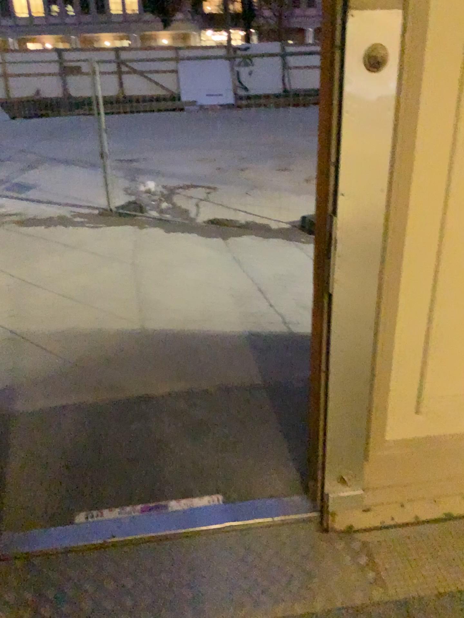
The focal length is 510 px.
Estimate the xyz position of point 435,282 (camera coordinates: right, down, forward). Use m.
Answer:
(0.59, -0.06, 1.48)

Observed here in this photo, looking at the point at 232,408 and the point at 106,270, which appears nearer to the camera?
the point at 232,408

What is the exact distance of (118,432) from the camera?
2312 mm

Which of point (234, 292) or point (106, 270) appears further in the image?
point (106, 270)

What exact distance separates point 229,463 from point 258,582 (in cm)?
52

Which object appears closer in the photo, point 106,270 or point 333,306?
point 333,306

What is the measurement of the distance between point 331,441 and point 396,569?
467 millimetres

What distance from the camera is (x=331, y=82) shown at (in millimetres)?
1253

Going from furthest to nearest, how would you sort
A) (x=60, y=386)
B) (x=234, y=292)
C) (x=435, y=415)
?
(x=234, y=292) → (x=60, y=386) → (x=435, y=415)

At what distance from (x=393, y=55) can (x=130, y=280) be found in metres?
3.39

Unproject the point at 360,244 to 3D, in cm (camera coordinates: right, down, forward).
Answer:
(35, -16, 140)

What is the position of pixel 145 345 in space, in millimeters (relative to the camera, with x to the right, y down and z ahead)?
(-526, 263, 3137)

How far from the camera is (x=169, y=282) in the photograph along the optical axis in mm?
4227

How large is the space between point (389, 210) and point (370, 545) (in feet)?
3.76

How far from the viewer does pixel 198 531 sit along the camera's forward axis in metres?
1.79

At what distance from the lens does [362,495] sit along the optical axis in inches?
69.8

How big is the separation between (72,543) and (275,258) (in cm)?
328

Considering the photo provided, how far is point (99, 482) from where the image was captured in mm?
2006

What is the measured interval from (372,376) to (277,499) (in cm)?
64

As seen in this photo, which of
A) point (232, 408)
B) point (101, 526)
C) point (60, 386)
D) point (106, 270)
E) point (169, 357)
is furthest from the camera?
point (106, 270)

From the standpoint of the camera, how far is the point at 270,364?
2.81 meters

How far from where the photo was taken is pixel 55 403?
2562 millimetres

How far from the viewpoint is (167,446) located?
2.20m
